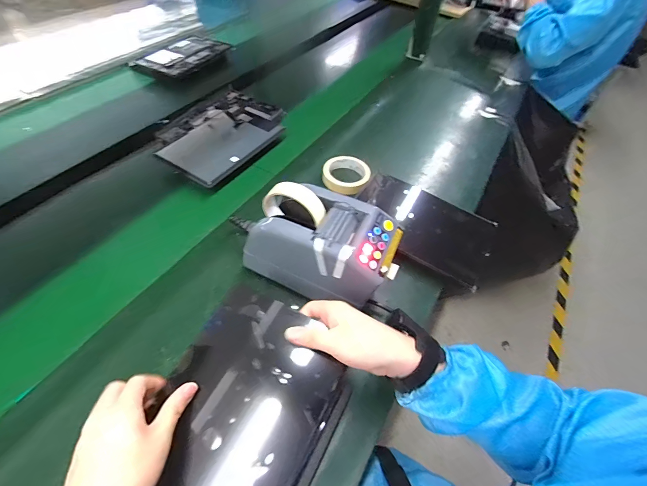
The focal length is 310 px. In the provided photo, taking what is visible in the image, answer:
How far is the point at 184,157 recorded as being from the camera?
0.634m

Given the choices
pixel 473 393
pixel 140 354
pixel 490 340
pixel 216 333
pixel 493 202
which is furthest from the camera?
pixel 490 340

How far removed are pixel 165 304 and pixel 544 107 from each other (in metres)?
1.288

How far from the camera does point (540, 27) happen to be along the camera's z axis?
3.273 feet

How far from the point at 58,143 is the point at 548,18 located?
1428 mm

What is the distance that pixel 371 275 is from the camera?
1.278ft

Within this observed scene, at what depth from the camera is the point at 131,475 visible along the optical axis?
25.1 cm

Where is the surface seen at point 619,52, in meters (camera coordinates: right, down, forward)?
(1.167, -0.751, 1.242)

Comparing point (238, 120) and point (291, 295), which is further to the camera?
point (238, 120)

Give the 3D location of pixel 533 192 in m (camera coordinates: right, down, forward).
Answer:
(0.641, -0.154, 0.961)

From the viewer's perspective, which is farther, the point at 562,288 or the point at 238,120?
the point at 562,288

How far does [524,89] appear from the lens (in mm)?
982

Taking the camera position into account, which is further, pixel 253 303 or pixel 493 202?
pixel 493 202

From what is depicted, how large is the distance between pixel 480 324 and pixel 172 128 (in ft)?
4.015

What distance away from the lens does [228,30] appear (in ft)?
4.468

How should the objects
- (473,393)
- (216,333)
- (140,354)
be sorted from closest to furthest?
(473,393)
(216,333)
(140,354)

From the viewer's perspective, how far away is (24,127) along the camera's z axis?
71.4 centimetres

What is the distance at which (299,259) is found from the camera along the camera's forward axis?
1.403 ft

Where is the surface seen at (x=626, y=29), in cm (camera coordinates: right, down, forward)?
(106.2, -74.9, 110.2)

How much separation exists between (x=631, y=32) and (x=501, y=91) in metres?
0.577

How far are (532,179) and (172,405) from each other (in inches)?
41.38

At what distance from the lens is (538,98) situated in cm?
106.4

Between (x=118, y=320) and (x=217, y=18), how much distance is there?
1.683 metres
